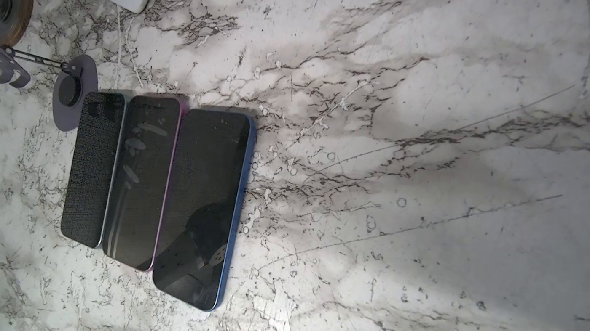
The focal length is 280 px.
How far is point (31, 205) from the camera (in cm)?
34.5
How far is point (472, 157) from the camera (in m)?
0.162
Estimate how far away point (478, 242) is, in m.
0.157
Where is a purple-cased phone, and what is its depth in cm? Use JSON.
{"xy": [156, 114], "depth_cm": 25.5}
